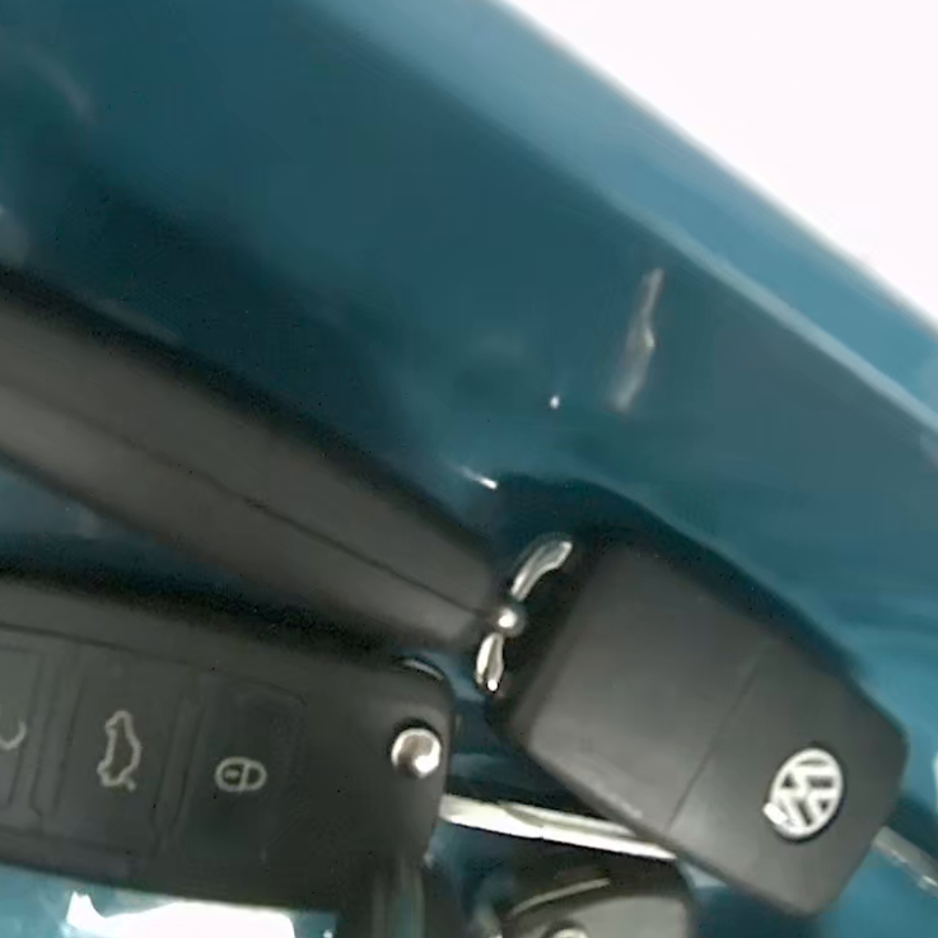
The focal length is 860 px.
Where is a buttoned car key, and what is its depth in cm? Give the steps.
Position in the image: (150, 745)
Endpoints: (119, 884), (167, 601)
Apparent size = √((167 − 119)² + (884 − 601)²) = 287 px
Actual size ≈ 3.2 cm
Depth = focal length × actual size / apparent size = 860 × 3.2 / 287 = 9.6 cm
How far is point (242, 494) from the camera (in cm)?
8.2
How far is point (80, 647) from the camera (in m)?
0.09
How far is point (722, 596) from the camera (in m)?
0.11
